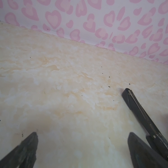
Query: do i go right to grab the black stapler seen at (140, 110)? True or false?
Result: True
Query: tcp to the black stapler seen at (140, 110) along the approach axis, how far
Result: About 0.151 m
